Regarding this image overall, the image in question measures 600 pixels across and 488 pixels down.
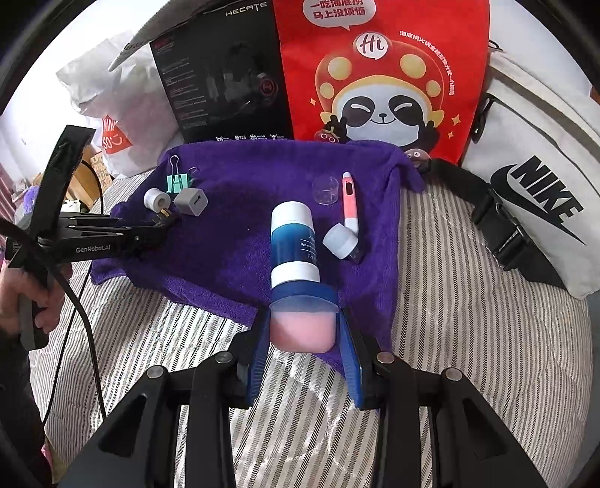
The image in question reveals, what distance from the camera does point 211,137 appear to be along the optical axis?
1.064ft

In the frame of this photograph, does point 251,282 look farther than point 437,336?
Yes

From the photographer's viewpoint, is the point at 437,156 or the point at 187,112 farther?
the point at 187,112

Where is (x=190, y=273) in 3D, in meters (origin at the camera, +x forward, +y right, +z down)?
(0.204, -0.111, 0.018)

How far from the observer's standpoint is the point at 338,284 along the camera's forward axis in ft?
0.597

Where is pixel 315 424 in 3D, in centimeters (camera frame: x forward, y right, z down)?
(12.9, 0.8, 11.7)

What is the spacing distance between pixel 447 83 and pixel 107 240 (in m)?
0.354

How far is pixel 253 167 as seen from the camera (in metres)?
0.279

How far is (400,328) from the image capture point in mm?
162

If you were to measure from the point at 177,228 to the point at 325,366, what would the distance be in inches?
8.57

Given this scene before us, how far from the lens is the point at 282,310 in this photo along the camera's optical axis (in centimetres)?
11.0

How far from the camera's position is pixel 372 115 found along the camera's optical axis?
0.720ft

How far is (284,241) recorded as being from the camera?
0.171m

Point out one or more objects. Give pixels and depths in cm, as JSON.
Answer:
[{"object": "blue-and-white bottle", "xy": [295, 242], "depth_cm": 16.8}, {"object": "red panda bag", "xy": [382, 75], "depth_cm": 17.8}, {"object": "small white cap", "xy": [339, 240], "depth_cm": 18.3}, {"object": "pink pen", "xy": [348, 201], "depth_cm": 21.2}, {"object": "headset box", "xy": [225, 83], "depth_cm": 23.8}, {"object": "striped bedding", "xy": [468, 300], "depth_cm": 16.4}]

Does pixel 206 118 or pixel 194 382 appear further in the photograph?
pixel 206 118

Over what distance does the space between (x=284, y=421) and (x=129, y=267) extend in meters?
0.195

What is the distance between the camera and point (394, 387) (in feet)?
0.203

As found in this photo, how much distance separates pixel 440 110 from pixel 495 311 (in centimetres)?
21.7
